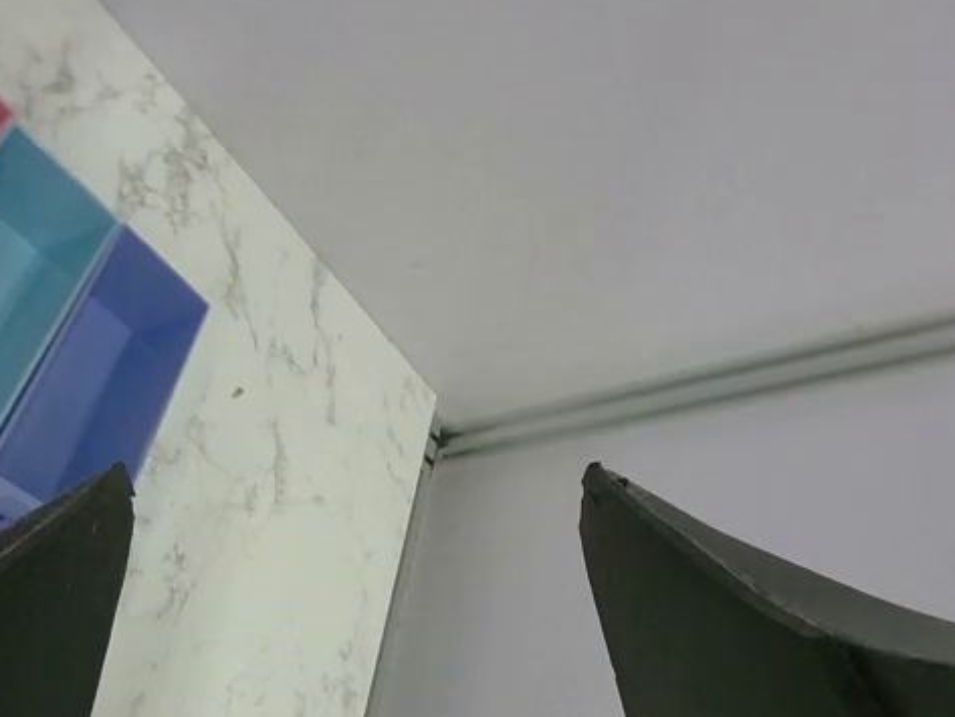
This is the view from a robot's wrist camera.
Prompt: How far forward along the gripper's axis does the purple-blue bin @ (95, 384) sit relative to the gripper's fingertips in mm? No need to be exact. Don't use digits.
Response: Two hundred twenty-seven millimetres.

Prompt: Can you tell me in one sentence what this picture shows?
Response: A tilted view past two dark gripper fingers shows colourful open bins on a white marble-patterned surface beside plain pale walls or panels.

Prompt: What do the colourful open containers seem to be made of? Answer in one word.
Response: Plastic

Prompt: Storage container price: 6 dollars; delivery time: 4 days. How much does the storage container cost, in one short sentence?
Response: The storage container costs 6 dollars.

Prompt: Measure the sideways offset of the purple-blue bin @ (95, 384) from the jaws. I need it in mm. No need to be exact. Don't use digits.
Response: One hundred sixty millimetres left.

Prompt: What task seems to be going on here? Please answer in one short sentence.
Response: It may be a sorting or pick-and-place task, though nothing is clearly being held right now.

